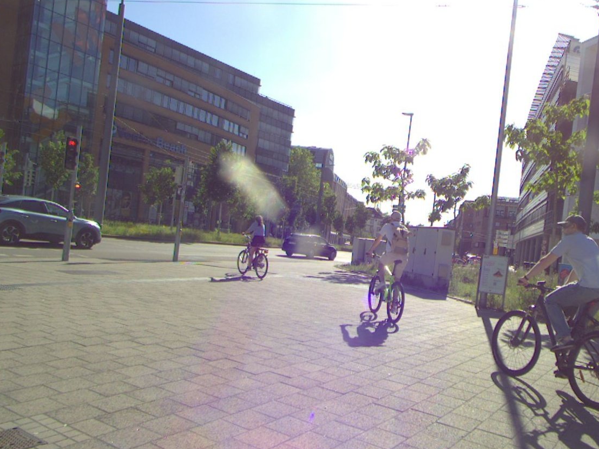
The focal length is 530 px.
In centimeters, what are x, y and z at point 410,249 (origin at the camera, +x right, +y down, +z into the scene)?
(186, 40, 871)

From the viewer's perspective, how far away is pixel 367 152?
77.8 feet

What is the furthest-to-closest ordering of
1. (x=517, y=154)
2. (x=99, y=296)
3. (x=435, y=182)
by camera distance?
(x=435, y=182) → (x=517, y=154) → (x=99, y=296)

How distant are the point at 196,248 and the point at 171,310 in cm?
2149

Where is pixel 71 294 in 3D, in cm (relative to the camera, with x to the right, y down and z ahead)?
(-368, 111, 928)

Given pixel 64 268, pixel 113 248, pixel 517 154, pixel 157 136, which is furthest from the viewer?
pixel 157 136

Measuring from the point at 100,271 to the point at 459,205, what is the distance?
921 inches

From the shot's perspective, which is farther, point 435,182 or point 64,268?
point 435,182

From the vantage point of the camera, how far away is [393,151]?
23.0m

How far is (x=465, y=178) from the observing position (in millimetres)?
30942

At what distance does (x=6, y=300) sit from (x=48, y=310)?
901 millimetres

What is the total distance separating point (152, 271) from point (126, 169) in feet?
224

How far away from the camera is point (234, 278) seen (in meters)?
14.2

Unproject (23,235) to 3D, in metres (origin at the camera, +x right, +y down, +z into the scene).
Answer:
(-8.57, 0.35, 18.18)

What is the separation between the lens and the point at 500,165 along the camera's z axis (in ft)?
40.7

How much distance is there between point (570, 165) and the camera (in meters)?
13.7

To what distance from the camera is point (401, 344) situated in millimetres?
7113

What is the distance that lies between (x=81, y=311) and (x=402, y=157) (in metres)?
17.4

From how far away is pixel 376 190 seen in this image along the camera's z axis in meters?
24.4

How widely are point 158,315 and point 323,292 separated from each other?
562 cm

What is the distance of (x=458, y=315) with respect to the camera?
1074 cm

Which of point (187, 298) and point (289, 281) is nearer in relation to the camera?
point (187, 298)
